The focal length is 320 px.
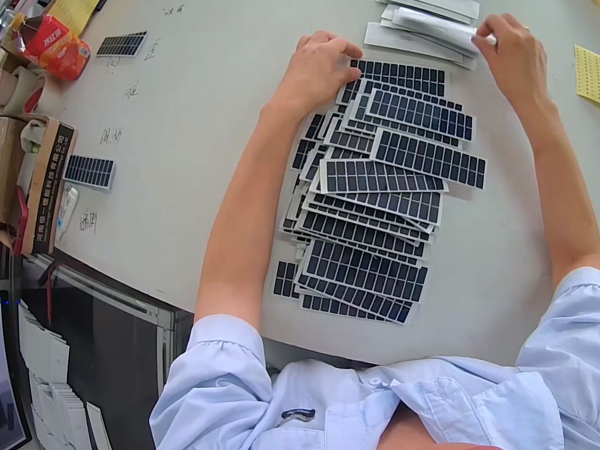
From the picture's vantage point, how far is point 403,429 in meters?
0.198

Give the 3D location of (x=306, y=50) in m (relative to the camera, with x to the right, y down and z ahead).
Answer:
(0.001, -0.195, 0.317)

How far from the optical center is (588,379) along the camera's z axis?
0.126m

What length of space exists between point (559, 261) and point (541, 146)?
0.139 meters

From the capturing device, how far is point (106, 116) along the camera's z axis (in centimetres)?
42.8

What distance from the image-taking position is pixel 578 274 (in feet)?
0.748

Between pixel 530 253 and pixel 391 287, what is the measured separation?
0.625 feet

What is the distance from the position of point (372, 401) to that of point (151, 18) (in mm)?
625

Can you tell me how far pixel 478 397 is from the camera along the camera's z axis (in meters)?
0.158

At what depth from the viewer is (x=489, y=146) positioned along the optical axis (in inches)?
12.71

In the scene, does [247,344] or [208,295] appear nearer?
[247,344]

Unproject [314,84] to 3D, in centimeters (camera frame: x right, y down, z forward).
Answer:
(1.2, -14.6, 30.5)

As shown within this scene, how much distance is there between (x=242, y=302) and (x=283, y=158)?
0.150 metres

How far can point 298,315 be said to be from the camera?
35.5 cm

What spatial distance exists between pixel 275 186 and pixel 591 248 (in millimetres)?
364

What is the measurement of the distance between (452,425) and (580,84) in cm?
50.8

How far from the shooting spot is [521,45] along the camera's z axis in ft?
0.734

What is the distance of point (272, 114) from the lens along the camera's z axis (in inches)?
11.97

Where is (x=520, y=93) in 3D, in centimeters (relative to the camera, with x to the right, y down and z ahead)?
(22.8, -14.2, 25.2)
